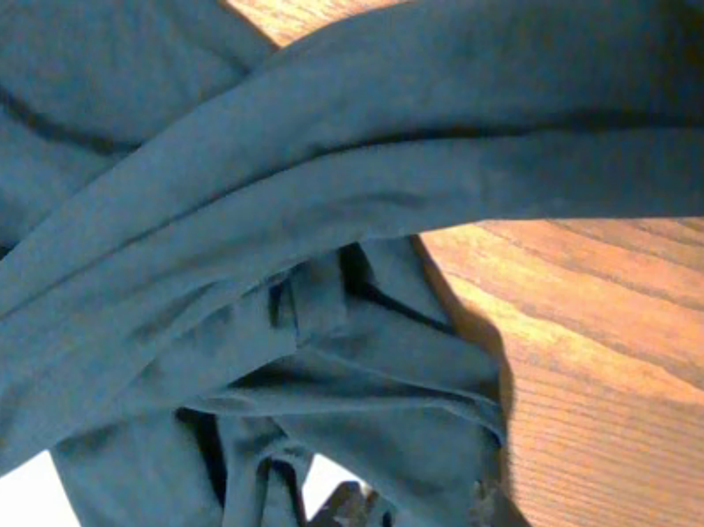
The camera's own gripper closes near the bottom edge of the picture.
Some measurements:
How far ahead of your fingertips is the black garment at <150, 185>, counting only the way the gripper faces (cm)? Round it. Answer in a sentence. Depth-wise, along the approach, the black garment at <150, 185> lies in front of the fingers by 18 cm.
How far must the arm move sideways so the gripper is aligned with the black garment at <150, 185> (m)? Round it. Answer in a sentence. Laterally, the black garment at <150, 185> lies away from the gripper tips by 0.12 m left.
